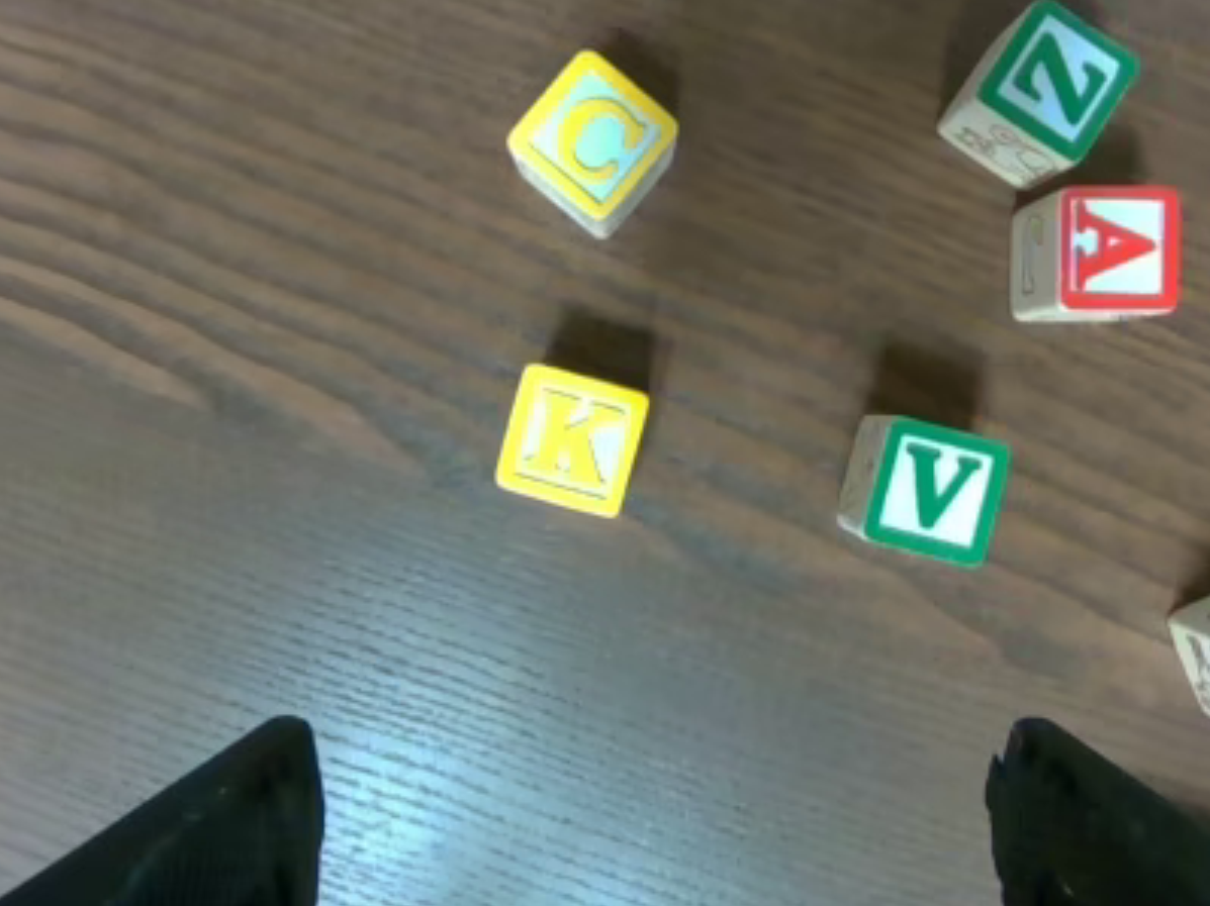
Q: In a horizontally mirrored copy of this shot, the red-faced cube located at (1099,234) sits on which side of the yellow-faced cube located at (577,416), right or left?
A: left
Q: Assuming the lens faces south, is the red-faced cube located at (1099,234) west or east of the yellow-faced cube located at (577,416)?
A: west
